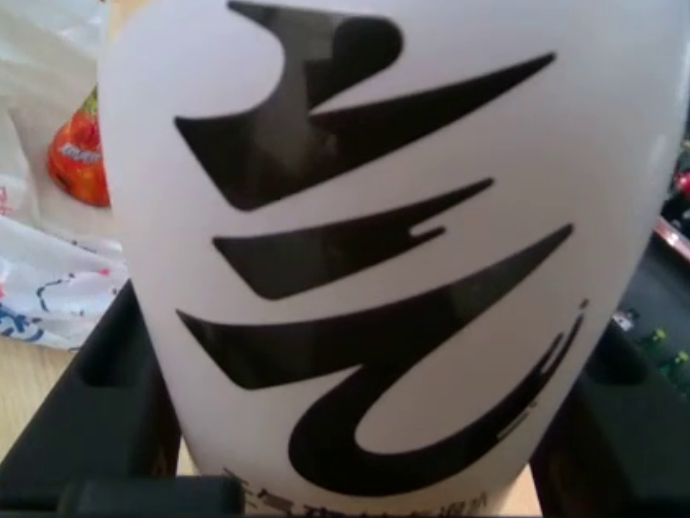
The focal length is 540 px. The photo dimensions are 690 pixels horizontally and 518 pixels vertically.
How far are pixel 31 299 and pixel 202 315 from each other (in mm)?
237

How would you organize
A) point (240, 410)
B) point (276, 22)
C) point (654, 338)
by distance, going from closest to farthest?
point (276, 22) → point (240, 410) → point (654, 338)

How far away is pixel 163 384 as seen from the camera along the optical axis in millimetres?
85

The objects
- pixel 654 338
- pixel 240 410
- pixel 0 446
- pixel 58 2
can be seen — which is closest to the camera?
pixel 240 410

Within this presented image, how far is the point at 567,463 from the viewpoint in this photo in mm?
84

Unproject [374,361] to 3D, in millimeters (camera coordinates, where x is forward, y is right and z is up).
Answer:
(62, 3, -12)

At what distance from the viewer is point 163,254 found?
2.37 inches

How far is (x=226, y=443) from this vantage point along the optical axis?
7.5cm

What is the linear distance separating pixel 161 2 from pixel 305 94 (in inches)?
0.66

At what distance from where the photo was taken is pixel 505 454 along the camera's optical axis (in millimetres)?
79

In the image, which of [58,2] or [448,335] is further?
[58,2]

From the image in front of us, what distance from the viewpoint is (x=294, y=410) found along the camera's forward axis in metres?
0.067

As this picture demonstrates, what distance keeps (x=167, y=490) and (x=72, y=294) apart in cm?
24.1

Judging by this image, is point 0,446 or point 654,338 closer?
point 0,446

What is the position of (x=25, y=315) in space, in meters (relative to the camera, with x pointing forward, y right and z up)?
(0.255, -0.155, -0.028)

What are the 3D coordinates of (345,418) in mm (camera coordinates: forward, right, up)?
(67, 0, -19)

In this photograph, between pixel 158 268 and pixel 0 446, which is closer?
pixel 158 268

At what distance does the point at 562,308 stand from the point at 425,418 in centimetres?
2.1

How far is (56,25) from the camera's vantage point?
1.241 ft

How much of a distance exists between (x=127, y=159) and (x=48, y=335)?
24.6cm

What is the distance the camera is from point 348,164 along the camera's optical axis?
0.051 metres

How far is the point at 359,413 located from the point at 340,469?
0.037ft

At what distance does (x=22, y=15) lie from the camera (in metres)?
0.364
